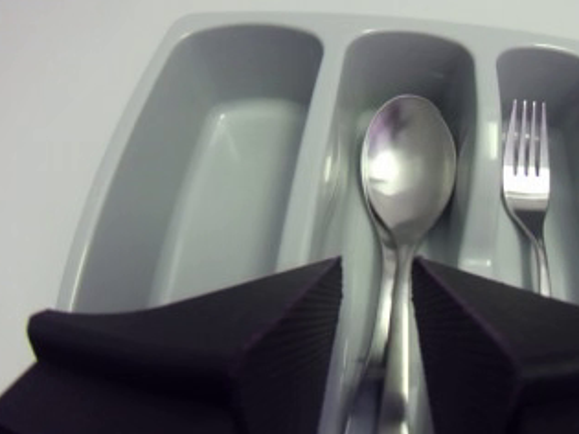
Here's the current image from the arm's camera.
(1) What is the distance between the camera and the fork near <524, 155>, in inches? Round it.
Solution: I'd say 7 inches.
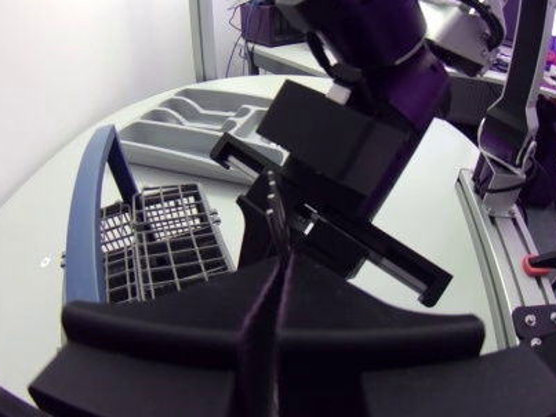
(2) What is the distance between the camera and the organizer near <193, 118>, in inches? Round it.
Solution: I'd say 27 inches.
